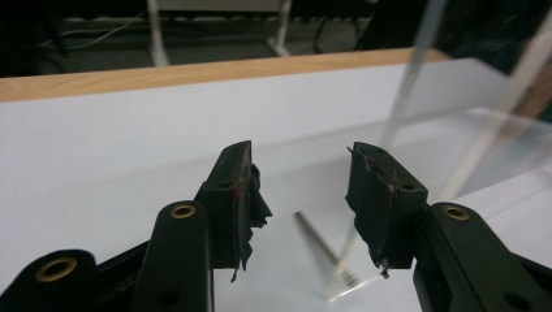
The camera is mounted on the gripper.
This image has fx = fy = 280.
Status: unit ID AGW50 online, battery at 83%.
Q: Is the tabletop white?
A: Yes, it's white.
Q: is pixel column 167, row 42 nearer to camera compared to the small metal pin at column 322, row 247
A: no
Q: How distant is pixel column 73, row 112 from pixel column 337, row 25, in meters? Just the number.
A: 2.582
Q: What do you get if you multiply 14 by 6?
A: 84
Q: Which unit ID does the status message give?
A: AGW50
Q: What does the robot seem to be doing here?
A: It seems to be lining up its open gripper to pick up a thin metal rod from the table.
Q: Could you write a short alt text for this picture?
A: An open black gripper reaches over a white table toward a slim metal rod beside a clear panel.
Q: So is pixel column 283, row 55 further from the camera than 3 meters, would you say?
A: no
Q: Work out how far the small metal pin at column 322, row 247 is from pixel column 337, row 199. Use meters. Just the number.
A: 0.053
